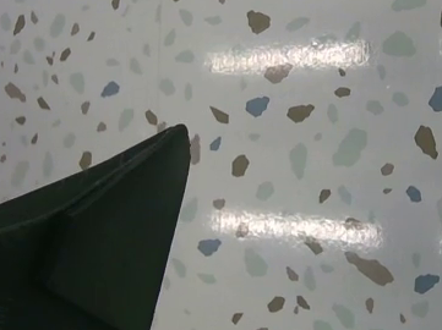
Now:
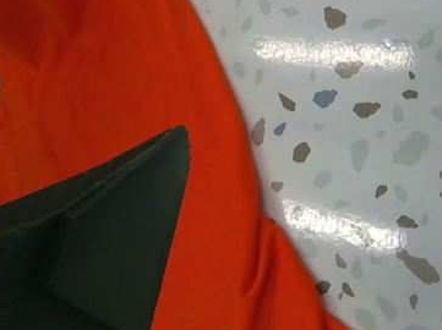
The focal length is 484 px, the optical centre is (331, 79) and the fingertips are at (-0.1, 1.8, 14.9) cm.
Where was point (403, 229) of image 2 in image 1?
[350, 232]
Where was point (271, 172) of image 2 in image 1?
[211, 190]
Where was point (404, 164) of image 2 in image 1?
[345, 165]
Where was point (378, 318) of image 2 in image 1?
[337, 328]
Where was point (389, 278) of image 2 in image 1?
[343, 284]
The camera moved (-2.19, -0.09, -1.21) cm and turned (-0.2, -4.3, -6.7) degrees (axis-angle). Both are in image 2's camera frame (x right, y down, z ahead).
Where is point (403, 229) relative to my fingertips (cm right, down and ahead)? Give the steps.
Same point in image 1: (350, 232)
Lens distortion: small
Corrected for the turn = (350, 232) rotated by (0.2, 4.3, 6.7) degrees = (368, 234)
Shift in x = 368 - 403 = -35 px
Pixels from centre = 368 - 331 = 37 px
Depth = (focal length × move right - pixels from centre × move ahead) / shift = (484 × (-2.19) - 37 × (-1.21)) / (-35) = (-1059.96 - (-44.77)) / (-35) = -1015.19 / (-35) = 29.0 cm
Right of the camera = (x - centre x) × depth / focal length = (403 - 331) × 29.0 / 484 = 4.3 cm
Down from the camera = (y - centre y) × depth / focal length = (229 - 79) × 29.0 / 484 = 9.0 cm
From the fingertips = (right, down, depth) - fingertips = (4.3, 9.0, 29.0) - (-0.1, 1.8, 14.9) = (4.4, 7.2, 14.1) cm
If I closed now, would that point be between the fingertips? no
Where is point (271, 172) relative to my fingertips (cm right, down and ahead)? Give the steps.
Same point in image 1: (211, 190)
Lens distortion: small
Corrected for the turn = (211, 190) rotated by (0.2, 4.3, 6.7) degrees = (237, 174)
Shift in x = 237 - 271 = -34 px
Pixels from centre = 237 - 331 = -94 px
Depth = (focal length × move right - pixels from centre × move ahead) / shift = (484 × (-2.19) - (-94) × (-1.21)) / (-34) = (-1059.96 - 113.74) / (-34) = -1173.7 / (-34) = 34.5 cm
Right of the camera = (x - centre x) × depth / focal length = (271 - 331) × 34.5 / 484 = -4.3 cm
Down from the camera = (y - centre y) × depth / focal length = (172 - 79) × 34.5 / 484 = 6.6 cm
From the fingertips = (right, down, depth) - fingertips = (-4.3, 6.6, 34.5) - (-0.1, 1.8, 14.9) = (-4.2, 4.8, 19.6) cm
If I closed now, would that point be between the fingertips? no
